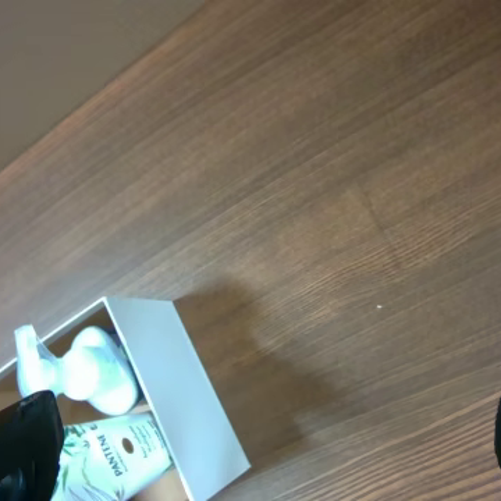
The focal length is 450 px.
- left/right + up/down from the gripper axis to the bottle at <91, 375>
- Shift 15.7 centimetres to the left and 16.5 centimetres down.
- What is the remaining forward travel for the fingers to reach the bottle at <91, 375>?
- 20.7 centimetres along the approach axis.
